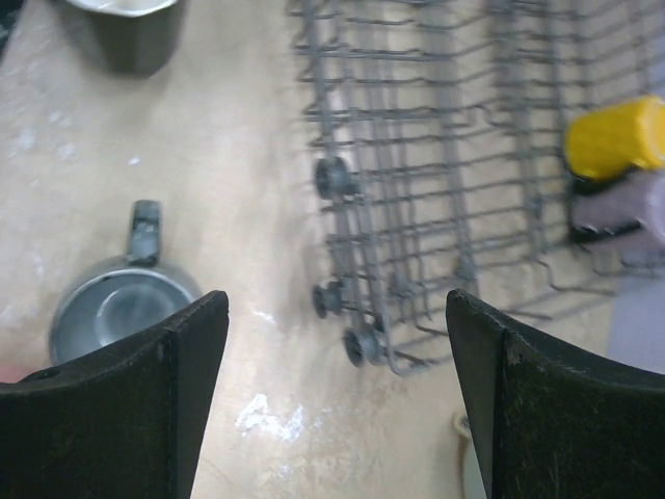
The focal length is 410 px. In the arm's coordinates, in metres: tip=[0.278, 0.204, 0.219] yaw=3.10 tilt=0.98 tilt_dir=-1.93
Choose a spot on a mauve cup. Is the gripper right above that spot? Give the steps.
Mauve cup: pixel (634, 202)
Where the gripper would land: (233, 278)
Error right in the image ~ 0.420 m
Error up in the image ~ 0.077 m
Image right, in the arm's axes = (cos(yaw), sin(yaw)) = (cos(3.10), sin(3.10)) = (-0.999, 0.042)
Image up, in the arm's axes = (-sin(yaw), cos(yaw)) = (-0.042, -0.999)
Move = error right * image right + error up * image up = 0.420 * (-0.999, 0.042) + 0.077 * (-0.042, -0.999) = (-0.423, -0.059) m
Goal = tip + move = (0.278, 0.204) + (-0.423, -0.059) = (-0.145, 0.145) m
Distance to move = sqrt((-0.423)**2 + (-0.059)**2) = 0.427 m
Lined up (within 0.02 m)? 0.427 >= 0.02, so no
